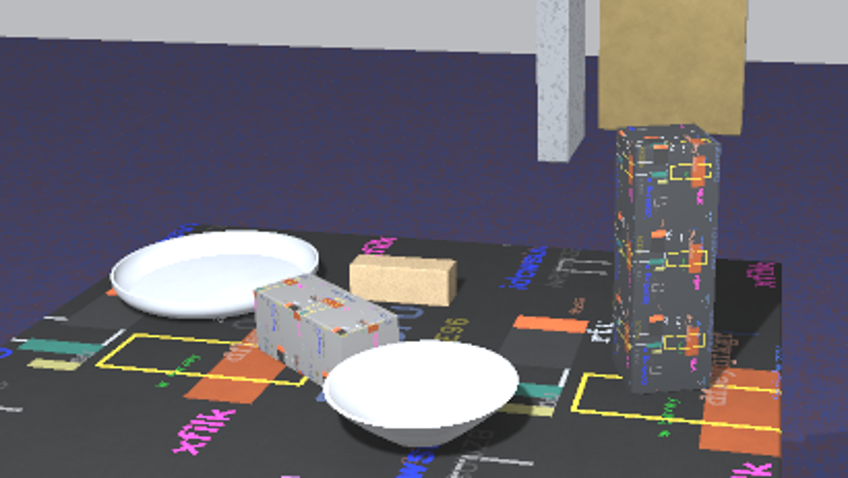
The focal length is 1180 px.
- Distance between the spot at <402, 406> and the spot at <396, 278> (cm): 17.8
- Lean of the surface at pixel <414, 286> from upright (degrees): 0
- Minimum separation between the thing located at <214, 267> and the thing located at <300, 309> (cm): 3.9
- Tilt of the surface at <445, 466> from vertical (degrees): 90
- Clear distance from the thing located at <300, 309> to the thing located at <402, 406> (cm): 0.5
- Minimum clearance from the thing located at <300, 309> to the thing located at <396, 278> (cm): 6.1
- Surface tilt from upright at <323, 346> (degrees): 0
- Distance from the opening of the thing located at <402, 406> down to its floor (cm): 2.5
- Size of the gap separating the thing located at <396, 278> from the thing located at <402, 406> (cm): 12.8
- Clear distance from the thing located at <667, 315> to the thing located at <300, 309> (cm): 14.2
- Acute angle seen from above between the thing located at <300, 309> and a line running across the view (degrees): 52
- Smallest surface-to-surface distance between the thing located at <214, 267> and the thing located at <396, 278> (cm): 3.0
